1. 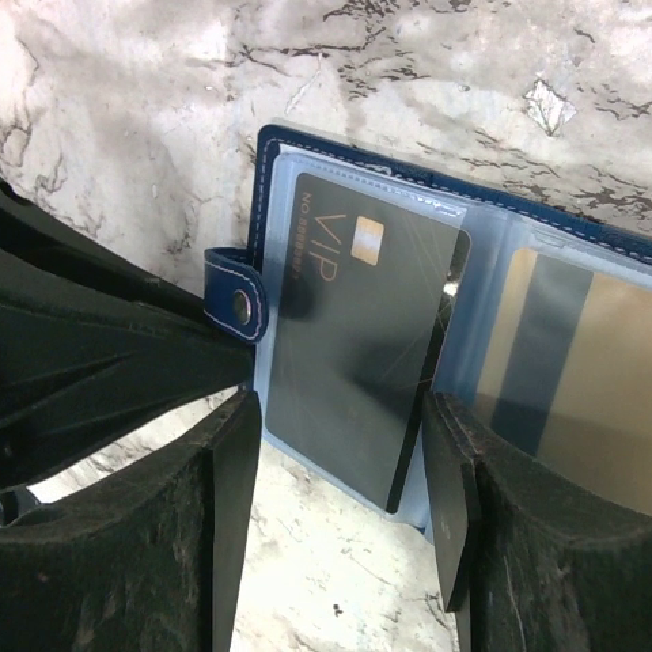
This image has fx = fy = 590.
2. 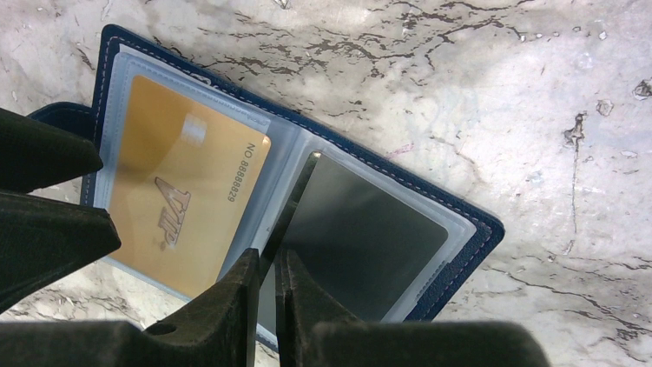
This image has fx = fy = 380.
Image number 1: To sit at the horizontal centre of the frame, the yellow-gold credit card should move left.
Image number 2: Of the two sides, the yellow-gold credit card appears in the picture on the left.
